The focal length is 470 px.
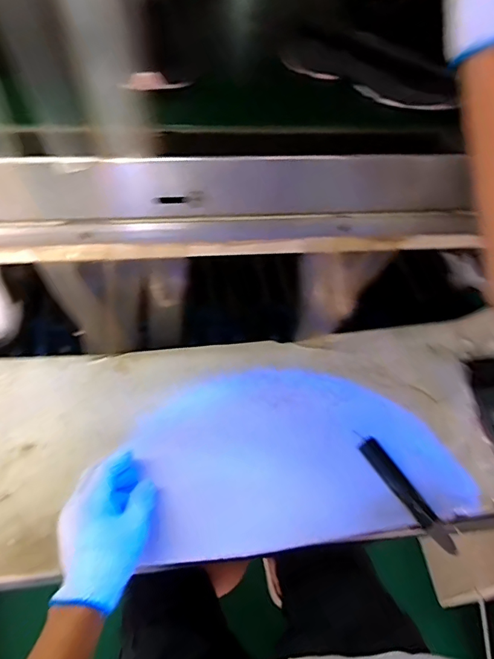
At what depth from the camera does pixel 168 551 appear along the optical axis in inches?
21.67

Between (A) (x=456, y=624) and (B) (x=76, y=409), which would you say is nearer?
(B) (x=76, y=409)

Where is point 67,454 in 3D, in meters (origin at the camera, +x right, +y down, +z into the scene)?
(-0.241, 0.168, 0.633)

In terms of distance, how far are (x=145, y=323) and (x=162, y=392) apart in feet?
0.370

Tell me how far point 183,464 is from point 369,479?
247 mm

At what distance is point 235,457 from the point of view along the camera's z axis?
2.072 feet

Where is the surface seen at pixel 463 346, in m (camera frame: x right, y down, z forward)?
(0.359, 0.029, 0.783)

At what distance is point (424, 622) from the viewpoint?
41.78 inches

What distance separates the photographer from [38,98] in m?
0.419

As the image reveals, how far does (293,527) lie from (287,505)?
0.092ft

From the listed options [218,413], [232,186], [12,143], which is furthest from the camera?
[232,186]

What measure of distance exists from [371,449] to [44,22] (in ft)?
1.942

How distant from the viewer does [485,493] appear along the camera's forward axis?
629 millimetres

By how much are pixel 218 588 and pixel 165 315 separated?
491mm

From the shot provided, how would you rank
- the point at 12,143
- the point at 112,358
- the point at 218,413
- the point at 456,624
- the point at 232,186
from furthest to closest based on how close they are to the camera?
1. the point at 456,624
2. the point at 232,186
3. the point at 112,358
4. the point at 218,413
5. the point at 12,143

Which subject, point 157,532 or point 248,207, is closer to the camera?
point 157,532

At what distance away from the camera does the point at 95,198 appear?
853mm

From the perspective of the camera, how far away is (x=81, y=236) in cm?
53.3

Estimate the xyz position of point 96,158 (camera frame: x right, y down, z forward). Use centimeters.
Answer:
(-14.9, -17.0, 46.8)

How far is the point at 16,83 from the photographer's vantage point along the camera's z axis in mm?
404

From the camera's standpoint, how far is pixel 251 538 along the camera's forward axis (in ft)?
1.914

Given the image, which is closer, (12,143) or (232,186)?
(12,143)
